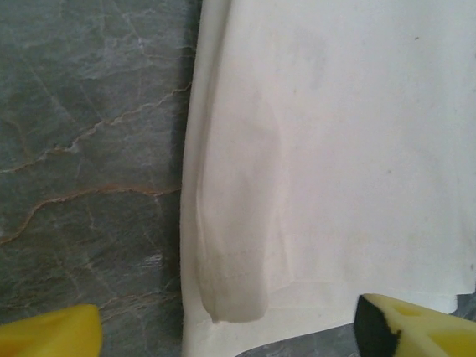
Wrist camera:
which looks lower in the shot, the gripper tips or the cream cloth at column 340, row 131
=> In the shot, the gripper tips appear lower than the cream cloth at column 340, row 131.
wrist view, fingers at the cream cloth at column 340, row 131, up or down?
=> Camera frame says up.
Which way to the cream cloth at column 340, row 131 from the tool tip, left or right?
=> From what I can see, right.
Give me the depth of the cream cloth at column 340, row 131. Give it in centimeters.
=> Close to 14.5 centimetres.
